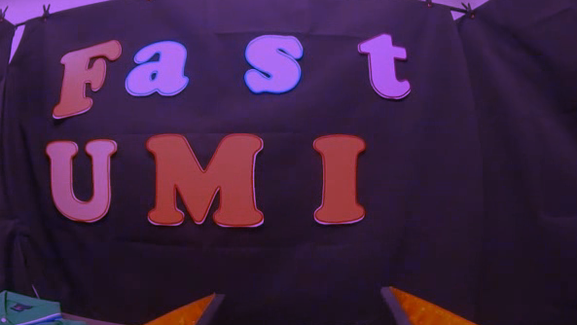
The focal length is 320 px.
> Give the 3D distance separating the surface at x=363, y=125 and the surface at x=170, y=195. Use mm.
671 millimeters
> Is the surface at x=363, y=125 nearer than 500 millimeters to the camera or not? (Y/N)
N
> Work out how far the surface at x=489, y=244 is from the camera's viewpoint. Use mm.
940 millimeters
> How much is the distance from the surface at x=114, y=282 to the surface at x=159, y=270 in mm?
205 millimeters
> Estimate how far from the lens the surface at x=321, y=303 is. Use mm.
922 millimeters
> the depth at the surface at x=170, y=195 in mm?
956 millimeters
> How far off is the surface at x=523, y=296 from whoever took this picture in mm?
777 millimeters
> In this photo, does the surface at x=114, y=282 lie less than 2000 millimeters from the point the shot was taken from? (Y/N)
Y
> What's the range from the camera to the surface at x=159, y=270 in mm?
930 millimeters
